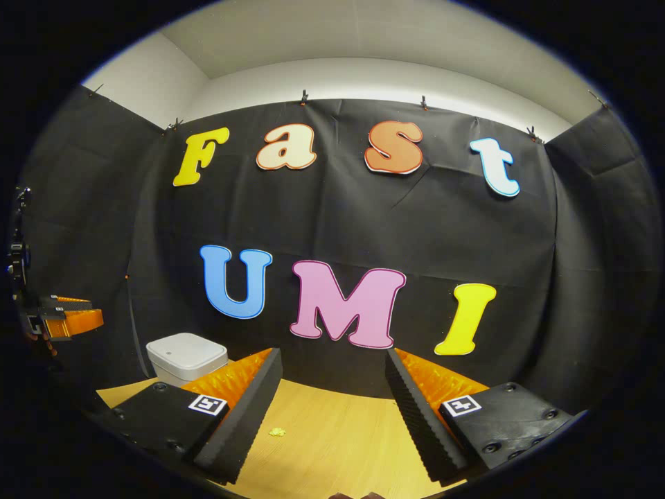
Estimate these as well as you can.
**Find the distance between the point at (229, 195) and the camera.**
around 76.7 cm

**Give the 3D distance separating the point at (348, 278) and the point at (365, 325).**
around 18.2 cm

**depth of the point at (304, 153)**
around 73.9 cm

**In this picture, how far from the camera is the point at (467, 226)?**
around 58.8 cm

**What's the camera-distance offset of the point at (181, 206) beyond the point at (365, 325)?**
around 14.7 cm

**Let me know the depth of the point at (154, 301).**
around 71.2 cm

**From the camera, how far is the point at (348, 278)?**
around 67.3 cm

